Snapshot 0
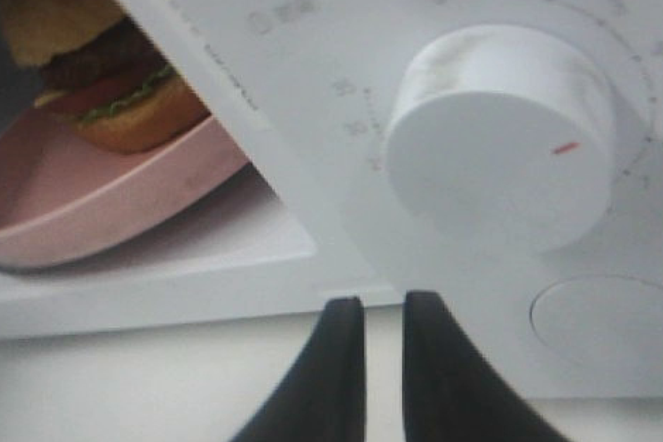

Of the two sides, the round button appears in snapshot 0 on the right.
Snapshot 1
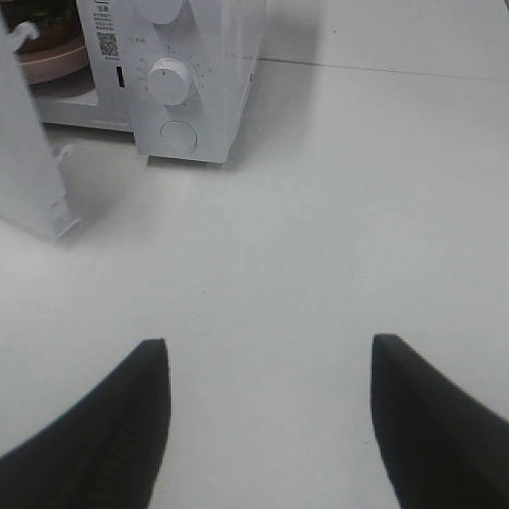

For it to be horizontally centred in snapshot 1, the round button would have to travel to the right.
